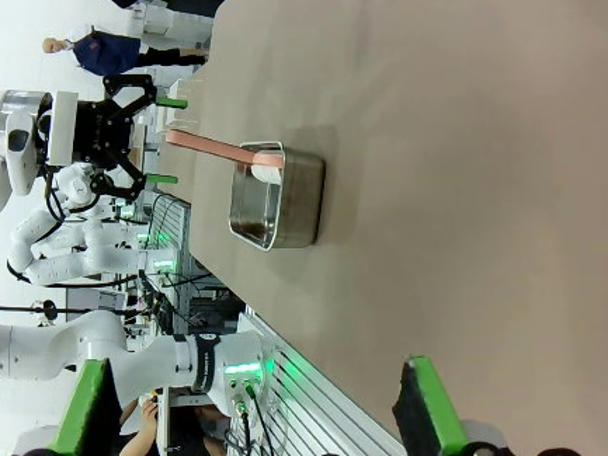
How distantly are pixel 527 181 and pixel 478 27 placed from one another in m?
0.134

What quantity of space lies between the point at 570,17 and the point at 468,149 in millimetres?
130

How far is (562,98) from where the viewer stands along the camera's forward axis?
0.963ft

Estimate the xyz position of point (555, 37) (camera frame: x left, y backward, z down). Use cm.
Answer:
(-16.9, -29.6, -12.7)

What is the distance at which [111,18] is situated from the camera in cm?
343.4

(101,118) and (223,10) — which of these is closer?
(101,118)

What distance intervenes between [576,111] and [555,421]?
0.630 ft

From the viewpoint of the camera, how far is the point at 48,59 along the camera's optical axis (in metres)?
3.321

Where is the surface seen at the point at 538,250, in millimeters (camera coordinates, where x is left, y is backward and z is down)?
(-152, -307, 14)

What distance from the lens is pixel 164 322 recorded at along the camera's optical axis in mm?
2268

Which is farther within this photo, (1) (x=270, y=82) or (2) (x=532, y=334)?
(1) (x=270, y=82)

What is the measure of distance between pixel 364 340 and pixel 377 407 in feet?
0.221

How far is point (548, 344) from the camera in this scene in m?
0.291

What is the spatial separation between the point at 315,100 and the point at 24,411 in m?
4.146

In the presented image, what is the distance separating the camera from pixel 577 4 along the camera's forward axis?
0.910 ft

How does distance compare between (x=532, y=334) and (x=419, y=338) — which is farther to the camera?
(x=419, y=338)

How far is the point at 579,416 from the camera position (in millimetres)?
260

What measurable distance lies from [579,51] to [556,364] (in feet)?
0.643

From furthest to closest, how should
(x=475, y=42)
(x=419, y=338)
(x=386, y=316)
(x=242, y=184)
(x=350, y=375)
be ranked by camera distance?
(x=242, y=184) > (x=350, y=375) > (x=386, y=316) > (x=419, y=338) > (x=475, y=42)

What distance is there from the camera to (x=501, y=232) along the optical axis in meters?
0.338

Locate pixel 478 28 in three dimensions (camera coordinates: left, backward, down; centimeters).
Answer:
(-13.8, -36.4, -15.6)

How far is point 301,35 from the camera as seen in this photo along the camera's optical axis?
26.52 inches

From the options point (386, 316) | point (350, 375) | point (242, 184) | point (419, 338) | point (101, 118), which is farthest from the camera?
point (242, 184)
